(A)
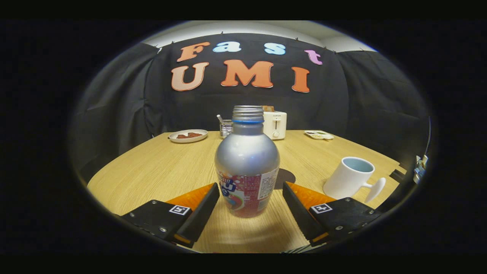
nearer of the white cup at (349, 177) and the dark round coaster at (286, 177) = white cup
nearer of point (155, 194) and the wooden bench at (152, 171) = point (155, 194)
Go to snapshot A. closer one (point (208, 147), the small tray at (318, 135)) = point (208, 147)
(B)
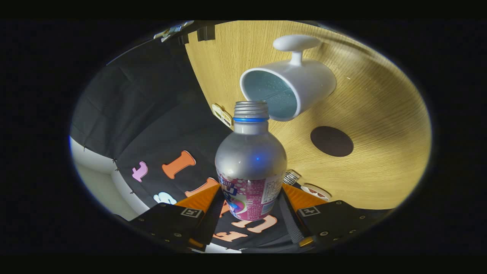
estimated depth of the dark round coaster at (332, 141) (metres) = 0.17
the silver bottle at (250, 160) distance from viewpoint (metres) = 0.09
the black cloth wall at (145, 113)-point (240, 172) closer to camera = point (240, 172)
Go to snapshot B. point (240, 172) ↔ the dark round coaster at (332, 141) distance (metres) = 0.17
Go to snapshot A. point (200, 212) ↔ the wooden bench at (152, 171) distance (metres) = 0.28
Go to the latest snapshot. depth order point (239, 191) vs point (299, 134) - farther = point (299, 134)
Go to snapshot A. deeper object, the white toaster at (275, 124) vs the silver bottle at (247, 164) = white toaster
